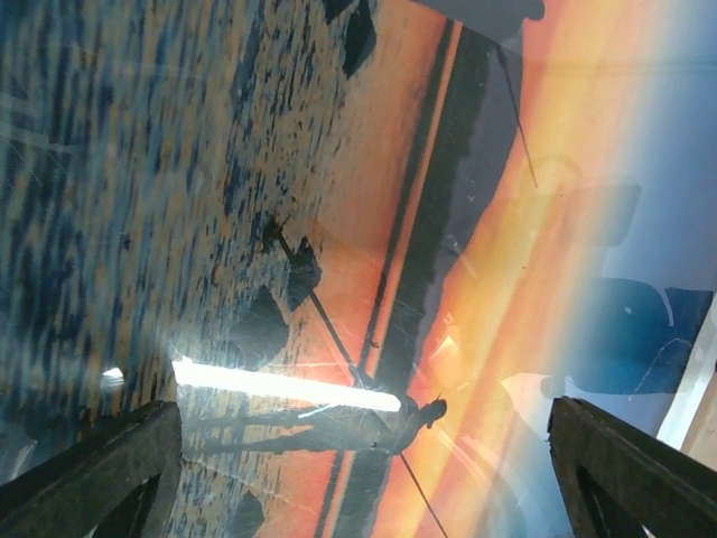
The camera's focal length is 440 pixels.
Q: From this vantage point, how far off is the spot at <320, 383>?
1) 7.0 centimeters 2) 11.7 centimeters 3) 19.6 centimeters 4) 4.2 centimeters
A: 2) 11.7 centimeters
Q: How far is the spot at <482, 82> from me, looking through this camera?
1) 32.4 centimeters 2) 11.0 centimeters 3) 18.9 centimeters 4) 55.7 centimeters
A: 2) 11.0 centimeters
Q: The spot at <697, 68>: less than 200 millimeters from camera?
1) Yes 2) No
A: 1) Yes
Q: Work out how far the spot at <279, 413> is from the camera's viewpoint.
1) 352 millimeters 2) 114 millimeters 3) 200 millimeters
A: 2) 114 millimeters
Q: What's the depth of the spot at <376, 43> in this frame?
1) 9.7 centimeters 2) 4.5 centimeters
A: 1) 9.7 centimeters
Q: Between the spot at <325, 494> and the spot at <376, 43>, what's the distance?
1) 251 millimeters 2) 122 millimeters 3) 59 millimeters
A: 2) 122 millimeters
